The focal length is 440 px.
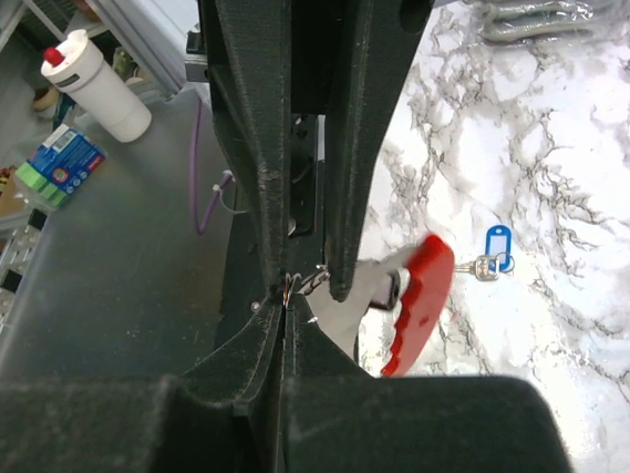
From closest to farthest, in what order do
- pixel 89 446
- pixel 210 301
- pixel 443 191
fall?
pixel 89 446 → pixel 443 191 → pixel 210 301

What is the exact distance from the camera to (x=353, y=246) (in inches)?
4.97

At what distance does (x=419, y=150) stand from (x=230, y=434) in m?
0.498

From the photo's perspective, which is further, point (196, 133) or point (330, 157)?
point (196, 133)

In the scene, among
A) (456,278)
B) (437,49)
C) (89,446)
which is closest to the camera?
(89,446)

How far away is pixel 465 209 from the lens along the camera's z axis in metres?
0.450

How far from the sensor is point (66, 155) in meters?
0.704

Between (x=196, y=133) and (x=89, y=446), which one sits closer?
(x=89, y=446)

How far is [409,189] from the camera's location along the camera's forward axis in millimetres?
489

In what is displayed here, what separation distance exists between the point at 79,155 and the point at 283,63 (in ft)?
2.389

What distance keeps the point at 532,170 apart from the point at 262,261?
0.402 m

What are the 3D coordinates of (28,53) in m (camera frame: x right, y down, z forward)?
(-1.764, -1.123, 2.619)

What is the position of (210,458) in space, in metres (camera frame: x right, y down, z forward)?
(-0.012, 0.025, 0.048)

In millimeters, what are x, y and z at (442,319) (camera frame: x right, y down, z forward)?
(117, 76, 400)

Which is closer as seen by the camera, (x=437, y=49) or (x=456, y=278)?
(x=456, y=278)

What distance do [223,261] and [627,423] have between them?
416mm

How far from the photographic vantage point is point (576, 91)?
47.5 cm

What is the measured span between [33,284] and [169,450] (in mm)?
752

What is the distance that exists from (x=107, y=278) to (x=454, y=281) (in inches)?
18.06

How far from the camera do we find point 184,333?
1.633 ft

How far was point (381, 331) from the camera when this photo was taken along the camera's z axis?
16.39 inches

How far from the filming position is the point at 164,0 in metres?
0.397

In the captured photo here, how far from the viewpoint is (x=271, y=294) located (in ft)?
0.431
